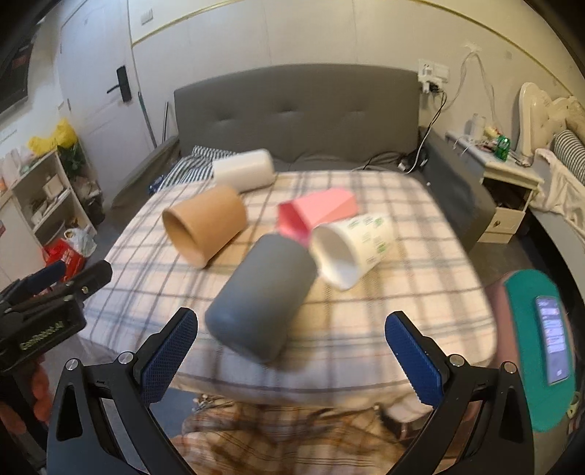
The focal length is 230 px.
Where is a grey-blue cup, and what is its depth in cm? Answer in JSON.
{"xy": [251, 314], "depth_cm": 15.4}
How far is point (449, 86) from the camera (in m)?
0.687
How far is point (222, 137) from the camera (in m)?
0.936
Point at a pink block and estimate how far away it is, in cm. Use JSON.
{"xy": [299, 215], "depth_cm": 26.8}
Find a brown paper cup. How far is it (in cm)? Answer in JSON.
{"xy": [200, 225], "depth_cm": 23.4}
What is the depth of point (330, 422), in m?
0.269
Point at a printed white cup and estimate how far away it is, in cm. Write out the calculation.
Location: (346, 248)
Endpoints: (346, 219), (360, 278)
Size in pixels = sqrt((360 - 346)^2 + (278 - 219)^2) = 61 px
Real size: about 5.8 cm
Distance from the camera = focal length * real size / size in pixels = 230 * 5.8 / 61 = 21.9 cm
